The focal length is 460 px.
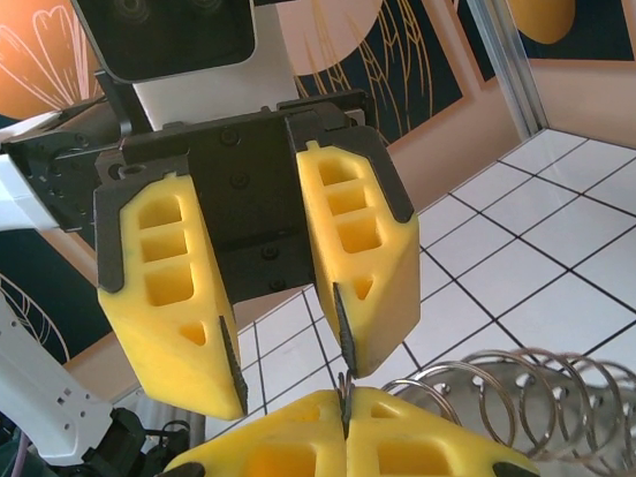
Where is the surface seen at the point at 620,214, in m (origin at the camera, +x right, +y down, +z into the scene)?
(0.354, -0.028, 0.515)

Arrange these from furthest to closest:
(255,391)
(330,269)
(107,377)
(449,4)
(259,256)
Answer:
(107,377) > (449,4) > (255,391) > (259,256) > (330,269)

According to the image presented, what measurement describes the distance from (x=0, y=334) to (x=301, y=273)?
0.375m

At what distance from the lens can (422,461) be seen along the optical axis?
70mm

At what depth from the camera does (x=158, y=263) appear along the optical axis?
0.363ft

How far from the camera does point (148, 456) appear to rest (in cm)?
54.5

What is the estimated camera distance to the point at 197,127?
14.5 cm

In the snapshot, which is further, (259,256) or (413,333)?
(413,333)

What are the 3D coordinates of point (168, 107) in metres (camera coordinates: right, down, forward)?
(-0.051, -0.044, 0.157)

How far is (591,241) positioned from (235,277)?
48.4 cm

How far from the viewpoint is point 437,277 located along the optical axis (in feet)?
2.011

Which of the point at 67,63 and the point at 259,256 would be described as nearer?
the point at 259,256

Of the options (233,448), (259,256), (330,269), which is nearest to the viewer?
(233,448)

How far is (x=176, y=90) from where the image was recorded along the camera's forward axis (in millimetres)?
154

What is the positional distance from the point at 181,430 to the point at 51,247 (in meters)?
0.361

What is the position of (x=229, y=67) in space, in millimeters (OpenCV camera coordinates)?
(-29, -56, 152)

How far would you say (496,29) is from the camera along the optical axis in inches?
28.48

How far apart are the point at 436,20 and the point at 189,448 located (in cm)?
73.2

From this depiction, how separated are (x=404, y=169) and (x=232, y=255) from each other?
0.679m

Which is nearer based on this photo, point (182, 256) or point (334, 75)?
point (182, 256)

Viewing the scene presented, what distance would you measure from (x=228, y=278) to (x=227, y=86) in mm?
67

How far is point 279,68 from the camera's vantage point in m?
0.158

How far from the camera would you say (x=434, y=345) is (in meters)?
0.520
